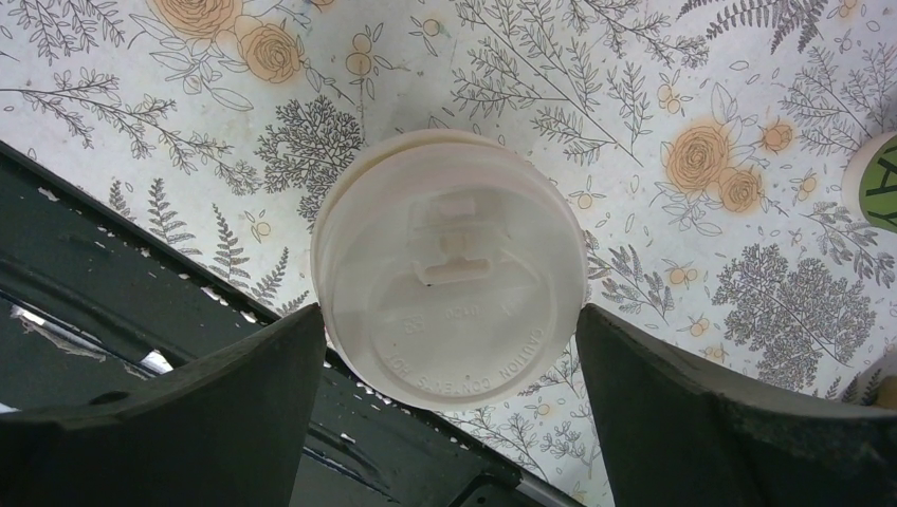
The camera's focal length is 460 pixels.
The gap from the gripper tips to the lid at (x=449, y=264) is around 2.5 cm.
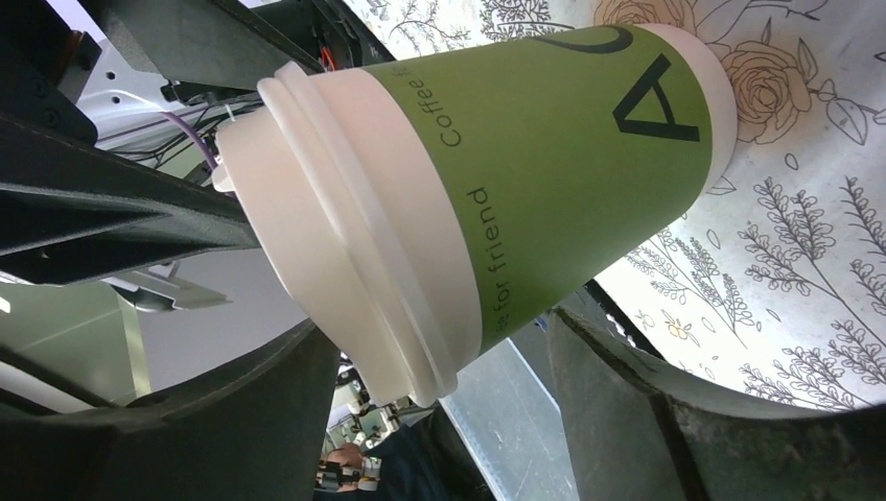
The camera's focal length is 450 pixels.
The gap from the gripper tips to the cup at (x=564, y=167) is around 7.4 cm.
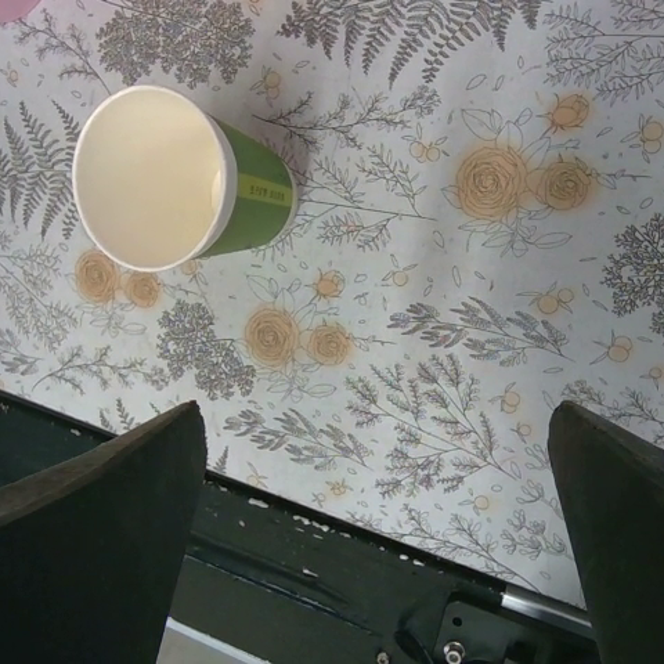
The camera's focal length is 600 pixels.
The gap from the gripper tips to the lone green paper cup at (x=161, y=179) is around 24.5 cm.
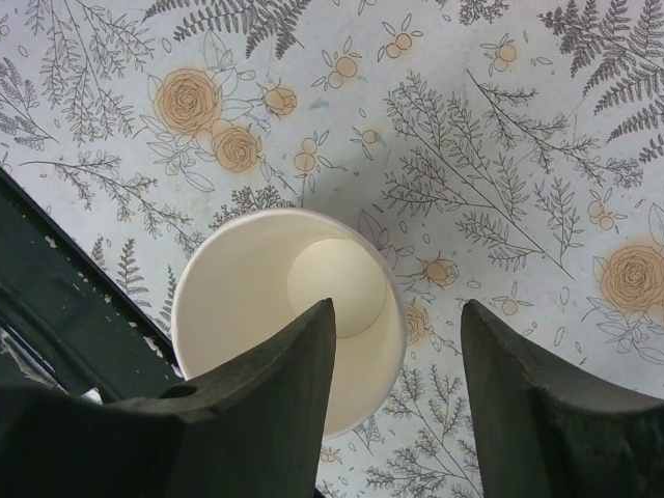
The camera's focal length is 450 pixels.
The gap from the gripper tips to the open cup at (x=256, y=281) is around 9.5 cm.
